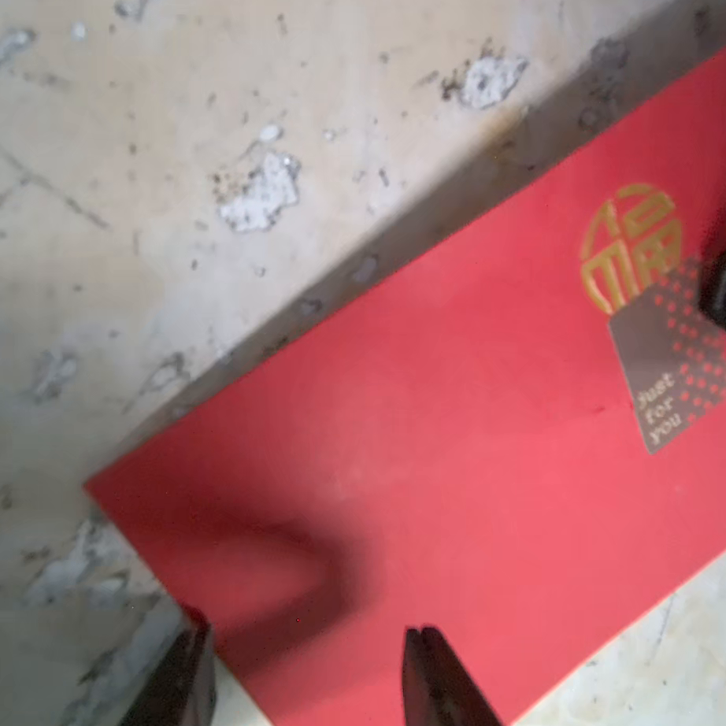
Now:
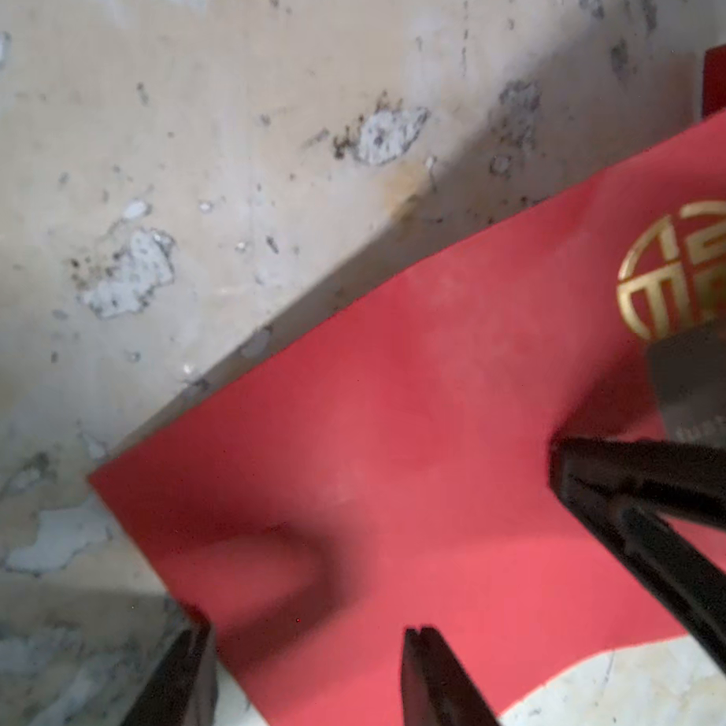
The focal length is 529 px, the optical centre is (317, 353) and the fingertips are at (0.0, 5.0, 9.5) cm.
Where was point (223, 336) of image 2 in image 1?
[336, 260]
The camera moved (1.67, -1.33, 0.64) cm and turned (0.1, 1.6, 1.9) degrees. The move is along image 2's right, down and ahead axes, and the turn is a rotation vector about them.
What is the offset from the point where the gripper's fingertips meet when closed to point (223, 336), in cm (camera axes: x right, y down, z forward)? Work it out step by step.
Same point in image 1: (336, 260)
Lens distortion: small
With the camera's turn undone = (336, 260) rotated by (-0.1, -1.6, -1.9) degrees = (318, 261)
Shift in x = 318 - 223 = 95 px
Pixels from centre = 318 - 317 = 1 px
Depth = (focal length × move right - pixels from centre × move ahead) / shift = (529 × 1.67 - 1 × 0.64) / 95 = (883.43 - 0.64) / 95 = 882.79 / 95 = 9.3 cm
Right of the camera = (x - centre x) × depth / focal length = (223 - 317) × 9.3 / 529 = -1.7 cm
Down from the camera = (y - centre y) × depth / focal length = (336 - 353) × 9.3 / 529 = -0.3 cm
Offset = (right, down, depth) - fingertips = (-1.7, -0.3, 9.3) - (0.0, 5.0, 9.5) = (-1.7, -5.3, -0.2) cm
Between the fingers? no
